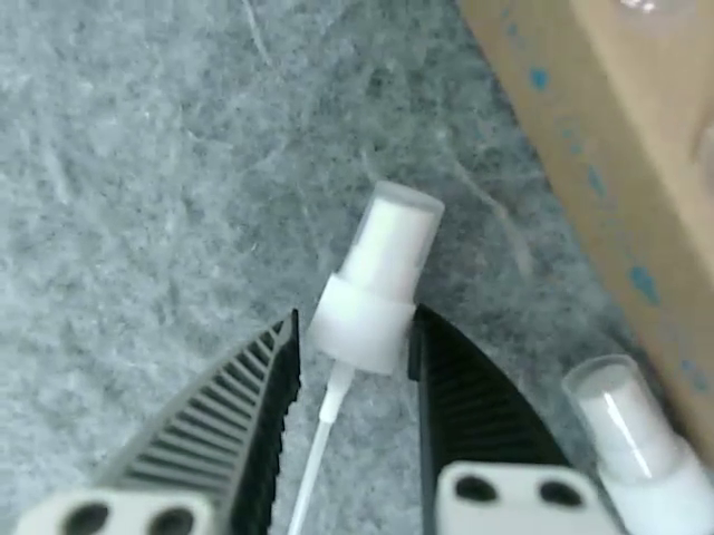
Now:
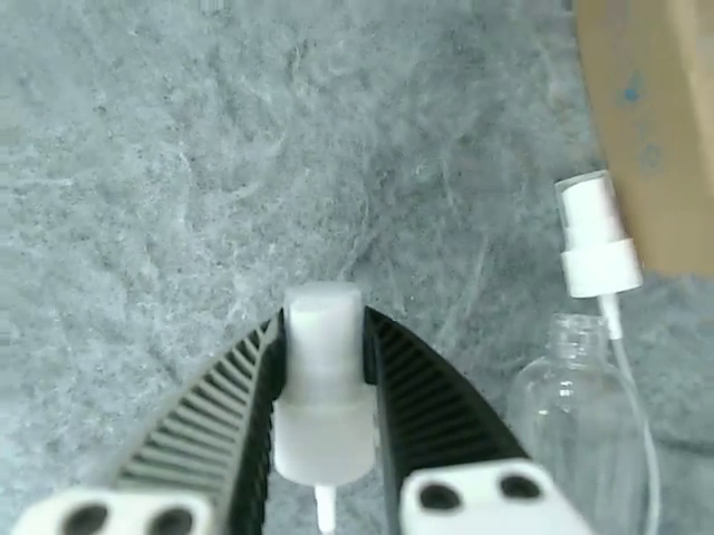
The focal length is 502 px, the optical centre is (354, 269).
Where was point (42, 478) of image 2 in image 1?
out of view
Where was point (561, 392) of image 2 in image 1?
out of view
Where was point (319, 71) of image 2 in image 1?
[195, 303]
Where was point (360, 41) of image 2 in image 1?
[234, 246]
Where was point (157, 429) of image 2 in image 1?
on the gripper
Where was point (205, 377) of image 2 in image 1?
on the gripper
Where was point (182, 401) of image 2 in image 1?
on the gripper
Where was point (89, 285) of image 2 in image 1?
out of view
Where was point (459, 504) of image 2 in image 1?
on the gripper
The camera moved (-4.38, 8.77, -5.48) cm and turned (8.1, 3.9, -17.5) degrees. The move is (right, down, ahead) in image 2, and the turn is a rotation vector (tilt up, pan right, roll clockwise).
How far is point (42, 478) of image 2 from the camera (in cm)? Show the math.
Match in image 1: out of view, so can't triangulate
Depth ~ 18.3 cm
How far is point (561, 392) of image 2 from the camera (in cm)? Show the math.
Match in image 1: out of view, so can't triangulate
Depth ~ 18.5 cm
